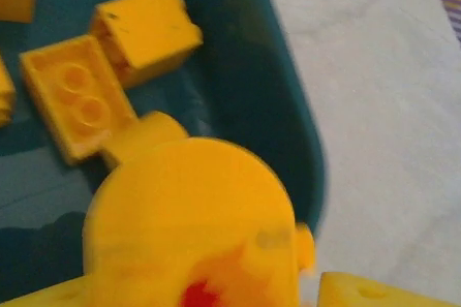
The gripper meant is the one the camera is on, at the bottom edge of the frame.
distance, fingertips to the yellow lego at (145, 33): 12.7 centimetres
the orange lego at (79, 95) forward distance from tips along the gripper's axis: 9.4 centimetres
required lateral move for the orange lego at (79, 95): left
